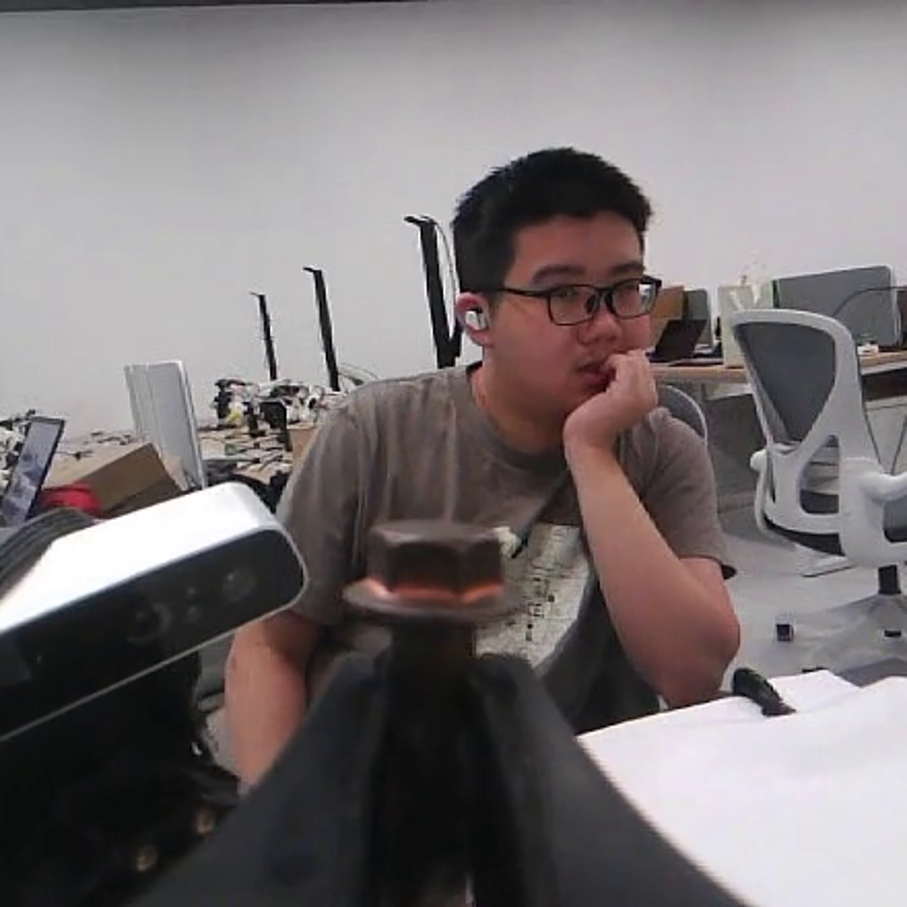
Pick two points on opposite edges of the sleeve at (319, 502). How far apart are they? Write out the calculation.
Physical size ≈ 19.7 cm
Edges: (307, 617), (330, 413)
Size in pixels = √((330 − 307)² + (617 − 413)²) = 205 px
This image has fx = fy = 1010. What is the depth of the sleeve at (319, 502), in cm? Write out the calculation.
Depth = focal length × physical size ÷ size in pixels = 1010 × 19.7 ÷ 205 = 97.1 cm
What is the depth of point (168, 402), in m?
2.378
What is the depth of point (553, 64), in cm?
469.8
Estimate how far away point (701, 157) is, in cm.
494.2
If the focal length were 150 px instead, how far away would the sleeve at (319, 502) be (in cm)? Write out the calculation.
Depth = focal length × physical size ÷ size in pixels = 150 × 19.7 ÷ 205 = 14.4 cm
